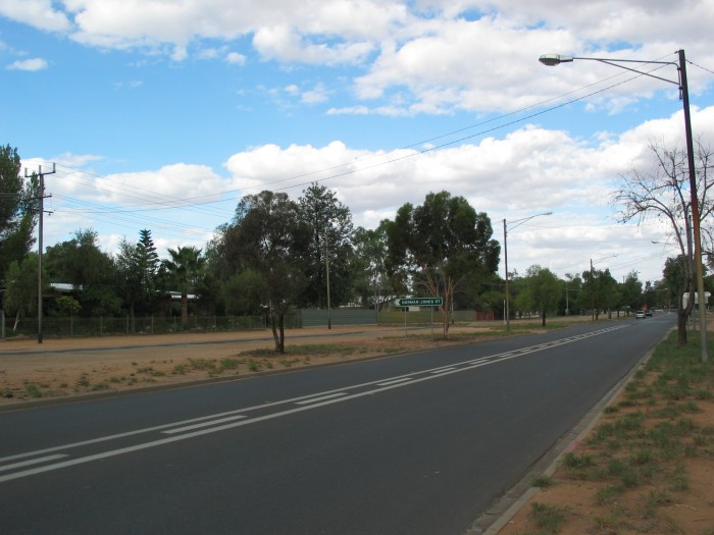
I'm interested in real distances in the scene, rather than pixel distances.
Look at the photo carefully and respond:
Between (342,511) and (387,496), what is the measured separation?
0.59m

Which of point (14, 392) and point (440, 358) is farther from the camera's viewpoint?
point (440, 358)

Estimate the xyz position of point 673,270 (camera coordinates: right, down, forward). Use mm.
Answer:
(20850, 201, 41094)

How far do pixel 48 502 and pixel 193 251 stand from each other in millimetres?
54892

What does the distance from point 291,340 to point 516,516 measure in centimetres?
3629

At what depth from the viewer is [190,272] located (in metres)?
59.3

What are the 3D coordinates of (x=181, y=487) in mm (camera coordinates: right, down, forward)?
(-1761, 2205, 6246)

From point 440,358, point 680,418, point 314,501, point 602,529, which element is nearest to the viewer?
point 602,529

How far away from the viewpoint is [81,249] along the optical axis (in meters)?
52.3

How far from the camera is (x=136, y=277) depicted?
55.6 meters

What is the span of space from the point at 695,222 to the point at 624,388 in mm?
6177

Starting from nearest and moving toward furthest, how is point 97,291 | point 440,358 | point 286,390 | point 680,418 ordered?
point 680,418 → point 286,390 → point 440,358 → point 97,291

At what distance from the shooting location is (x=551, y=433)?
9.05m

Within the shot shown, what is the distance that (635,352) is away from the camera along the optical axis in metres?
25.6

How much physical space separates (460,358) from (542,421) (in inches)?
553

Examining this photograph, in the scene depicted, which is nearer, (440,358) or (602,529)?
(602,529)

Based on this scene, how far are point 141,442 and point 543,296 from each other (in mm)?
63808

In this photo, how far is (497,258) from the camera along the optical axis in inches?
1512

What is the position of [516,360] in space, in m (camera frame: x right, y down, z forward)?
(5.75, 3.34, 22.47)

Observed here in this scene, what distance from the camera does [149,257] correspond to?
5759 centimetres

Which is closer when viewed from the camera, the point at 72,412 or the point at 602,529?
the point at 602,529

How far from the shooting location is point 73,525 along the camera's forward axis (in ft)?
16.9

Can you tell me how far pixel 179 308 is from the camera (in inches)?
2506
